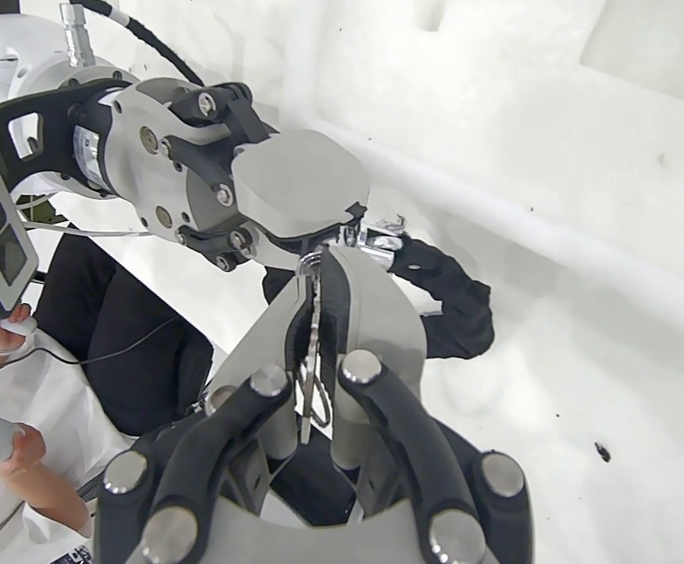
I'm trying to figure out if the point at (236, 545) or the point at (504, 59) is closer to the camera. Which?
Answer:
The point at (236, 545).
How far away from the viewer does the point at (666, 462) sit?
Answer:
22.9 centimetres.
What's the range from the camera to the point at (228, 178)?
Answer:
14.1 centimetres.
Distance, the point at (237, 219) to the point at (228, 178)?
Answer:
2.4 centimetres.
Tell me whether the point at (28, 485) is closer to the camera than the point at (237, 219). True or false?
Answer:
False.
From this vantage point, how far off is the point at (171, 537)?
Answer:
5.4 centimetres.
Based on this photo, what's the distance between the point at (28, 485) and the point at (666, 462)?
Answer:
81.3 centimetres.
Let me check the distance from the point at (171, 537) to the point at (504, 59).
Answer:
19.9 centimetres.
